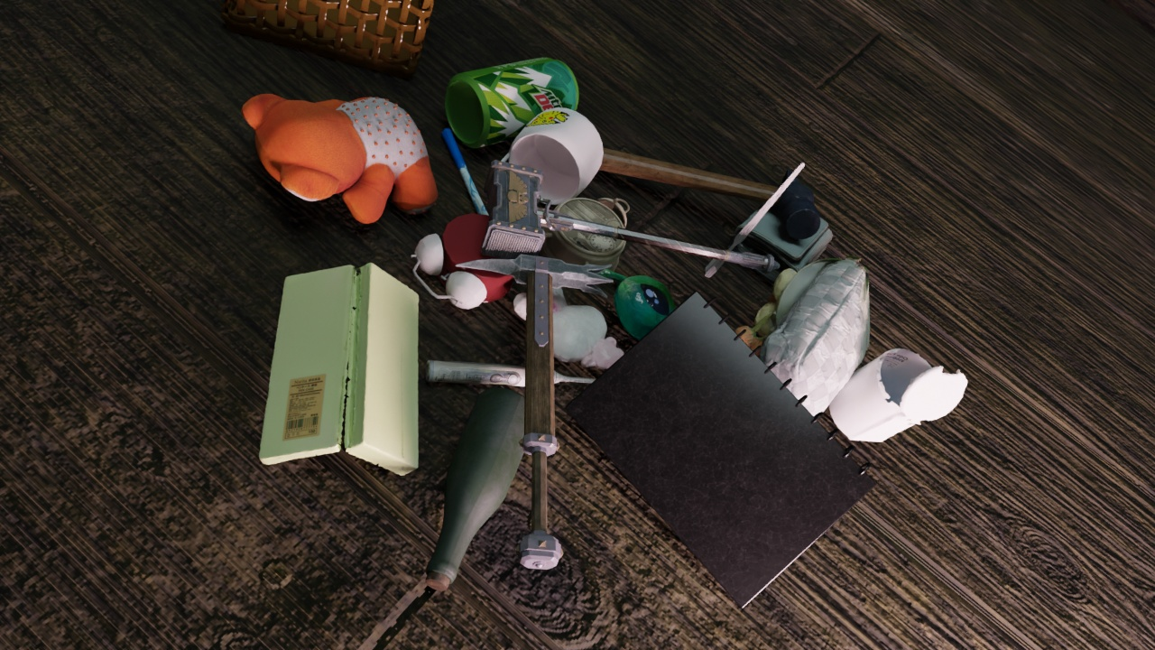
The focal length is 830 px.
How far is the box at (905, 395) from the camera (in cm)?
84.4
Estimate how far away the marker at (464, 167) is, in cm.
91.3
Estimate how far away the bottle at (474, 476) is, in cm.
67.1
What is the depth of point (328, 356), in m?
0.67
